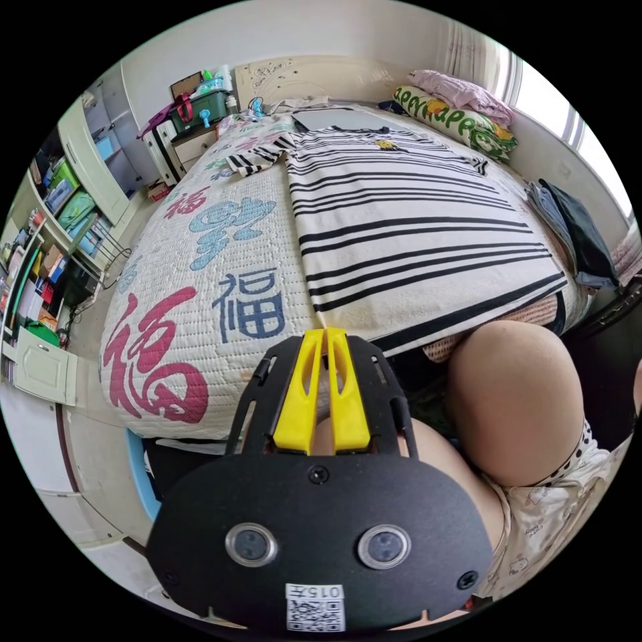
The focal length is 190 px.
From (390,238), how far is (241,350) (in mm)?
281

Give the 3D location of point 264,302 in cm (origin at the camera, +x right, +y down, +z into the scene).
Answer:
(-7.8, -3.4, 24.2)

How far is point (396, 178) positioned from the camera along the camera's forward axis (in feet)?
1.169

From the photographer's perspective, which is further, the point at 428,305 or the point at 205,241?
the point at 205,241

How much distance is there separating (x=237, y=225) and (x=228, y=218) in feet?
0.158

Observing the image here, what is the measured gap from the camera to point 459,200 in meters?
0.334

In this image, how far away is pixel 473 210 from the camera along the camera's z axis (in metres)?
0.322

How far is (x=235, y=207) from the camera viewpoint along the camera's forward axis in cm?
34.6

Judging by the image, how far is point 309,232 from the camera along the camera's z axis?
28.7 cm

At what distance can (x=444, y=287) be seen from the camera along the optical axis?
0.240 meters

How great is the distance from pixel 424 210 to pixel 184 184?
2.551 feet

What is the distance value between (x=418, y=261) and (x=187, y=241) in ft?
1.412

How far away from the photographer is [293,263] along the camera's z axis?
26.8 cm

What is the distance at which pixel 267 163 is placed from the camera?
0.397 metres

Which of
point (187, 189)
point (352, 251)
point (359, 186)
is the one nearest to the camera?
point (352, 251)

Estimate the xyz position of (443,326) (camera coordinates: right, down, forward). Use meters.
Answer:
(0.161, -0.002, 0.221)

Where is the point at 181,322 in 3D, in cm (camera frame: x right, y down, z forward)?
(-20.3, -0.7, 22.5)

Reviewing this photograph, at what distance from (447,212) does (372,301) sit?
1.009 ft

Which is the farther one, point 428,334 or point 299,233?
point 299,233

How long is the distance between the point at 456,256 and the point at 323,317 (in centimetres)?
25.7

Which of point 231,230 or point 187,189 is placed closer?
point 231,230

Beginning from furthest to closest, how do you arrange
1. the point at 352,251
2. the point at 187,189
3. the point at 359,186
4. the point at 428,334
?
the point at 187,189, the point at 359,186, the point at 352,251, the point at 428,334

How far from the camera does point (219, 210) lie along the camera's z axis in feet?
1.135
